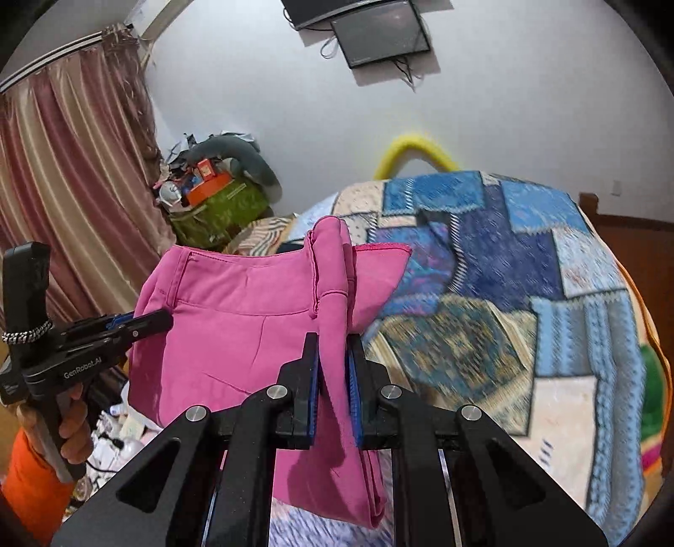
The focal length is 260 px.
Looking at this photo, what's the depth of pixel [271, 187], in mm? approximately 1643 mm
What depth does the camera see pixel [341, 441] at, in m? approximately 0.092 m
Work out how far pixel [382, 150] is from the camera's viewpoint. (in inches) approximately 48.4 in
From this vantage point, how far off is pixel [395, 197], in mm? approximately 597 mm
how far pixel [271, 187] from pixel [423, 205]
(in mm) approximately 1330 mm
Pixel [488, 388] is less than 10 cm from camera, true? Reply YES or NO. NO
